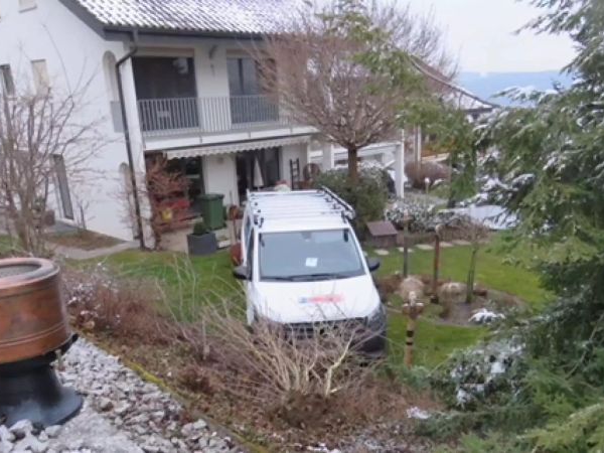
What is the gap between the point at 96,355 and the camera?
5175 mm

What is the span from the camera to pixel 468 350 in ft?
15.9

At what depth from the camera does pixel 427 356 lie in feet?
25.7

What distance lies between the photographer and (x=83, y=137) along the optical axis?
50.6 ft

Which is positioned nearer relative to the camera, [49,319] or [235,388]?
[49,319]

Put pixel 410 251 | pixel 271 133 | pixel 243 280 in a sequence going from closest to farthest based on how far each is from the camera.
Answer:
pixel 243 280 → pixel 410 251 → pixel 271 133

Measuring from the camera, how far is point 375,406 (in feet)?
15.7

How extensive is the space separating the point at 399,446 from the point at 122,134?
1271cm

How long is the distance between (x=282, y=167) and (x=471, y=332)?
448 inches

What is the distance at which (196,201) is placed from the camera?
17.0m

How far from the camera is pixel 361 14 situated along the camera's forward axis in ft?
12.0

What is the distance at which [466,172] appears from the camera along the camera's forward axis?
11.7ft

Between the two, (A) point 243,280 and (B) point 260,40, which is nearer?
(A) point 243,280

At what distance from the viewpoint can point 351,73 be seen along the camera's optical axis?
13157 mm

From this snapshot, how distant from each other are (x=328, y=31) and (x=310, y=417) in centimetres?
294

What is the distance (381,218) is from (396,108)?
11856 millimetres

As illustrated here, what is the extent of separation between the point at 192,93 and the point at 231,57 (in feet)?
6.17

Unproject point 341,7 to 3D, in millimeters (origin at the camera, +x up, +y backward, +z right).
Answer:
(1514, -3755, 277)

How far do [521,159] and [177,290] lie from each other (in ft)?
17.7

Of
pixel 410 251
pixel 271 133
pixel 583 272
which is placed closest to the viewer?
pixel 583 272

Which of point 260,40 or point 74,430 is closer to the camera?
point 74,430

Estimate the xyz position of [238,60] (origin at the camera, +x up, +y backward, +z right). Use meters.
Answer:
(5.32, -17.69, -2.03)

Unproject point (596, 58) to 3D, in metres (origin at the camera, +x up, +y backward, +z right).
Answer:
(0.85, -2.67, 1.50)
